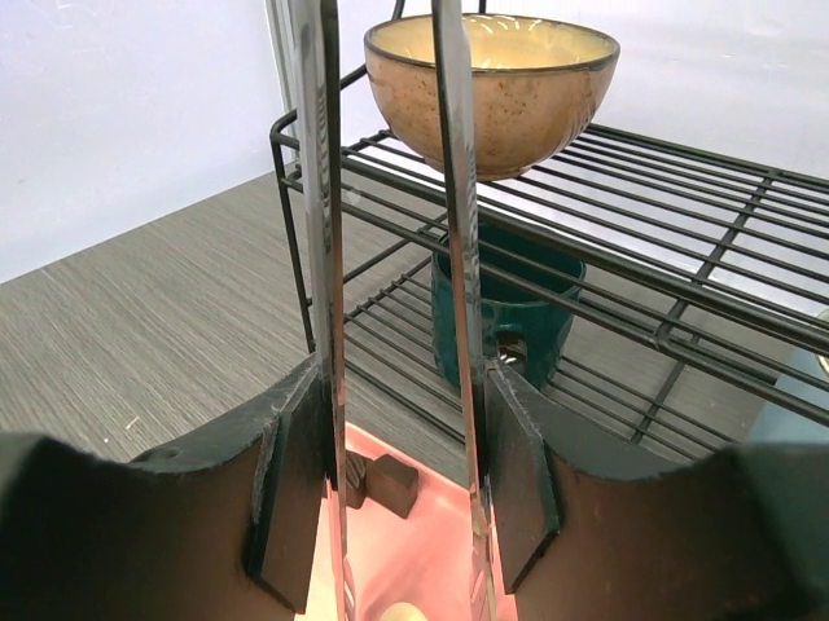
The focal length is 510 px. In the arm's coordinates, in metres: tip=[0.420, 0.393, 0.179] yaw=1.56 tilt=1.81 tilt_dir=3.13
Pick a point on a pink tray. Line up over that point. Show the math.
Pink tray: at (412, 559)
Where the gripper would land: (412, 604)
Error right in the picture ≈ 0.000 m
Error up in the picture ≈ 0.021 m
Picture right, in the arm's axes = (cos(yaw), sin(yaw)) = (cos(1.56), sin(1.56)) = (0.011, 1.000)
Picture up, in the arm's axes = (-sin(yaw), cos(yaw)) = (-1.000, 0.011)
Move = error right × picture right + error up × picture up = 0.000 × (0.011, 1.000) + 0.021 × (-1.000, 0.011) = (-0.021, 0.000) m
New position = tip + move = (0.420, 0.393) + (-0.021, 0.000) = (0.399, 0.393) m
Distance to move = √((-0.021)² + 0.000²) = 0.021 m
Lined up before the move (within 0.02 m)? 0.021 ≥ 0.02, so no
